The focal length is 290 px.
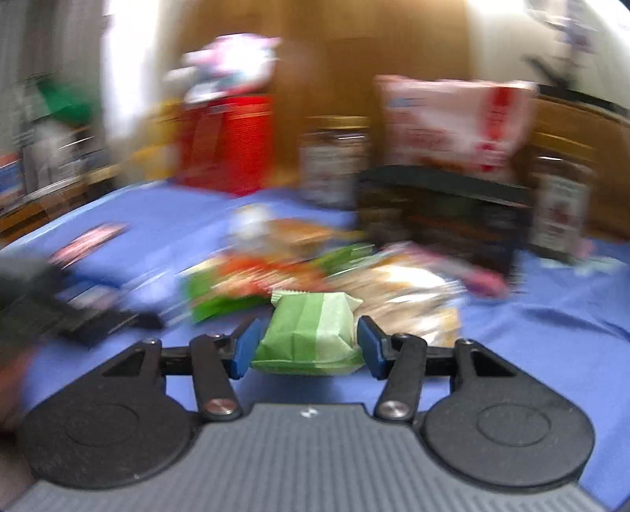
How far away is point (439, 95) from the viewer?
34.3cm

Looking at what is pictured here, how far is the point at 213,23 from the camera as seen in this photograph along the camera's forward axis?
519 mm

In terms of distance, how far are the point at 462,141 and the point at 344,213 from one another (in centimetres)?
21.4

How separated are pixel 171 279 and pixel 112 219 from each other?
0.269 m

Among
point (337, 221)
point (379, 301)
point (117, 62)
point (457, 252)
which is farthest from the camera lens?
point (117, 62)

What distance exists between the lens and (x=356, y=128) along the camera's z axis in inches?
17.19

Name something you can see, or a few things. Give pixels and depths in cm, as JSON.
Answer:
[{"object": "light green snack packet", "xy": [307, 331], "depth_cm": 12.7}]

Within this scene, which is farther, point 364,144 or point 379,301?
point 364,144

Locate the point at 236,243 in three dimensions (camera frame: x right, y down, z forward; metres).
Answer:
(-0.079, -0.011, 0.319)

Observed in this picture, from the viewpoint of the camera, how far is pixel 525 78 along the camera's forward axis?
0.300 metres

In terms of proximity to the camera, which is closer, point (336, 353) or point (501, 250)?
point (336, 353)

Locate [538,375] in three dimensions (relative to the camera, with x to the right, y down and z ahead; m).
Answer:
(0.164, 0.087, 0.147)

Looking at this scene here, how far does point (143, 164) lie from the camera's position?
0.630m

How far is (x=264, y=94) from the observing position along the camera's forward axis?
1.809 ft

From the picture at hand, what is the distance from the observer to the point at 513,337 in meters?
0.181

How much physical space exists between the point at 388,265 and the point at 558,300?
17.8 centimetres

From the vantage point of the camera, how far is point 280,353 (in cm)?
12.6

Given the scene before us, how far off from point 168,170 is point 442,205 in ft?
2.002
